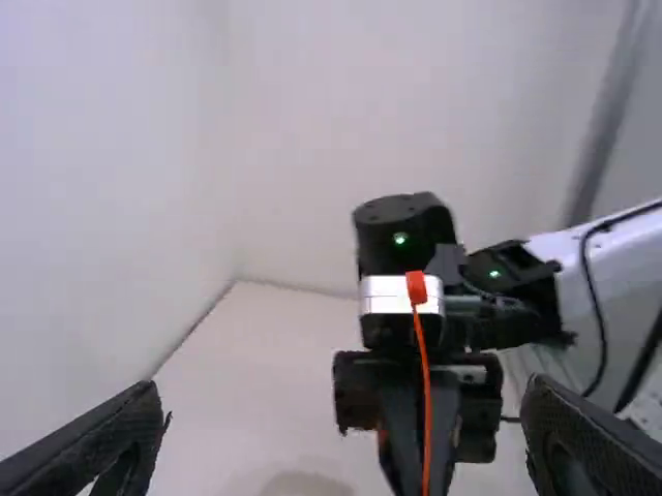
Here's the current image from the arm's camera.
Depth of pixel (101, 397) from the viewer? Answer in a sentence.
It's roughly 62.2 centimeters from the lens.

Depth estimate for pixel (549, 395), please. Tell me briefly.
Estimated at 8.3 centimeters.

What distance separates pixel (549, 395) from pixel (458, 408)? Tell me briefly.
Best guess: 14.1 centimeters.

Check whether pixel (458, 408) lies at a greater depth than pixel (187, 269). Answer yes or no.
No

